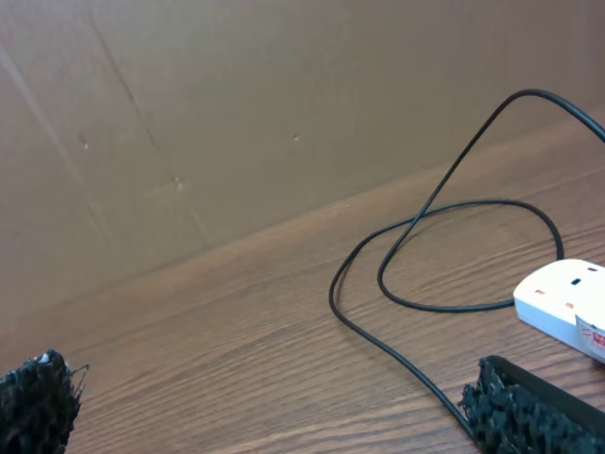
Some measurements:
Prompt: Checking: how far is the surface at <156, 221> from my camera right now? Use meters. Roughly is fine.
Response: 0.64

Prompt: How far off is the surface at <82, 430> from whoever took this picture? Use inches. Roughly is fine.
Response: 15

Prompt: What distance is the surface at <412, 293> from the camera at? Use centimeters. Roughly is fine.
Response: 39

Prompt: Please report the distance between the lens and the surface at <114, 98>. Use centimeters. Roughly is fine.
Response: 56

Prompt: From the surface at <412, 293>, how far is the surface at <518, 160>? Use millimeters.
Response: 272

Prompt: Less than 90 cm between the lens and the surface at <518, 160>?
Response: Yes.

